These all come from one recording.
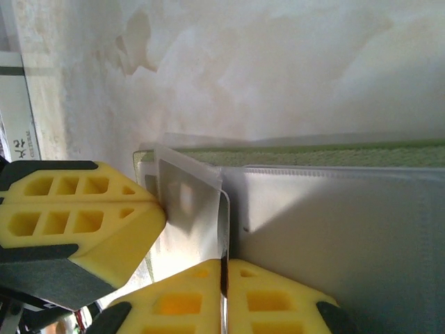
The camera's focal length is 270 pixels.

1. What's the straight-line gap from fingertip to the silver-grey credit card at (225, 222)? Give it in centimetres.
1.7 cm
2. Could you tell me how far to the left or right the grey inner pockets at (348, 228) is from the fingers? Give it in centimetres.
right by 3.0 cm
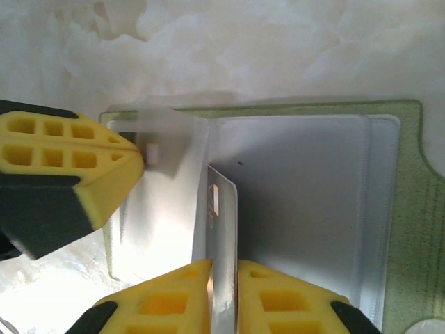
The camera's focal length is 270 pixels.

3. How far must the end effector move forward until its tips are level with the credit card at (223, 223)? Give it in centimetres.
2.2 cm
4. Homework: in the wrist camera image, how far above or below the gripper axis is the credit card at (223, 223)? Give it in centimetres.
up by 0.5 cm
